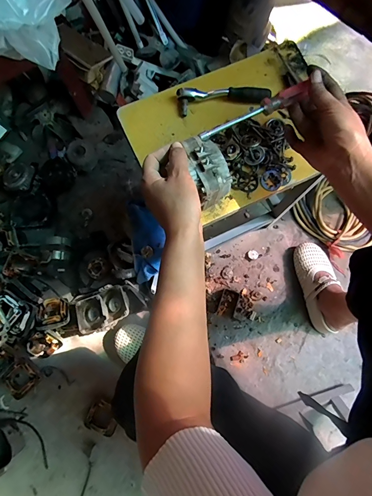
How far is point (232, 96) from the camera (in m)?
0.477
